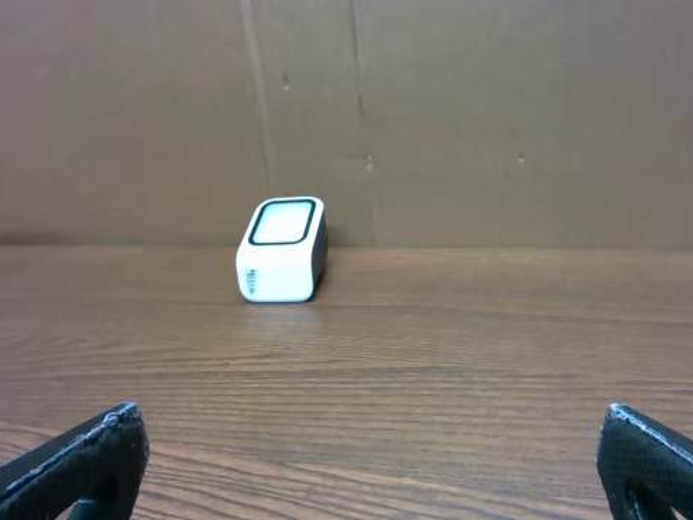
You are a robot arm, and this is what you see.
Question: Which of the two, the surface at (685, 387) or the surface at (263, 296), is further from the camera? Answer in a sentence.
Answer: I think the surface at (263, 296).

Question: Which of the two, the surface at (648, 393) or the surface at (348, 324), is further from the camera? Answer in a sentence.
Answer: I think the surface at (348, 324).

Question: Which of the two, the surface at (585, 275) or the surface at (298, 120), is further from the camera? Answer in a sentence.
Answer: I think the surface at (298, 120).

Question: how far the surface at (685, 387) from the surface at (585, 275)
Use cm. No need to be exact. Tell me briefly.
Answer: Straight line: 19 centimetres.

